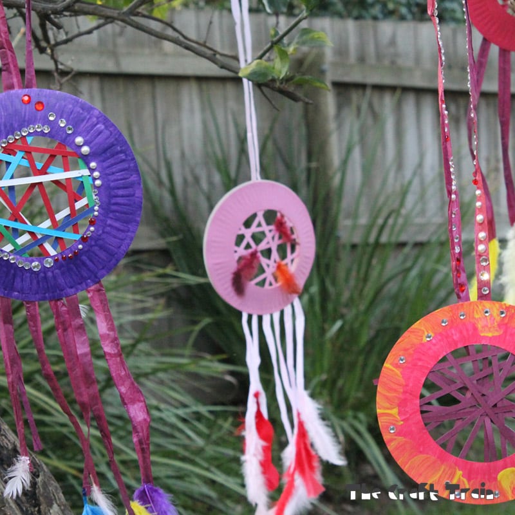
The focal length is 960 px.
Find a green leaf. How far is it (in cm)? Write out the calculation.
Position in the image: (309, 82)
Opposite edges: (290, 80), (328, 86)
Apparent span = sqrt((328 - 290)**2 + (86 - 80)**2) = 38 px
Physical span ~ 4.7 cm
Depth = focal length * physical span / apparent span = 960 * 4.7 / 38 = 118.7 cm
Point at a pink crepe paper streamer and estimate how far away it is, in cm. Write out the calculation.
Position in the image: (123, 379)
Opposite edges: (94, 284), (152, 481)
Apparent span = sqrt((152 - 94)**2 + (481 - 284)**2) = 205 px
Physical span ~ 21.2 cm
Depth = focal length * physical span / apparent span = 960 * 21.2 / 205 = 99.3 cm
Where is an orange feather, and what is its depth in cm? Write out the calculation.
Position in the image: (286, 279)
Opposite edges: (277, 264), (297, 294)
Apparent span = sqrt((297 - 277)**2 + (294 - 264)**2) = 36 px
Physical span ~ 4.8 cm
Depth = focal length * physical span / apparent span = 960 * 4.8 / 36 = 128.0 cm
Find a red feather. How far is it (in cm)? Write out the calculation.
Position in the image: (267, 448)
Opposite edges: (257, 393), (272, 489)
Apparent span = sqrt((272 - 257)**2 + (489 - 393)**2) = 97 px
Physical span ~ 12.8 cm
Depth = focal length * physical span / apparent span = 960 * 12.8 / 97 = 126.7 cm
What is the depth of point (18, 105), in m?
0.95
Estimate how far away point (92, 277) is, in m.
0.98
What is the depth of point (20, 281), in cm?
96.6
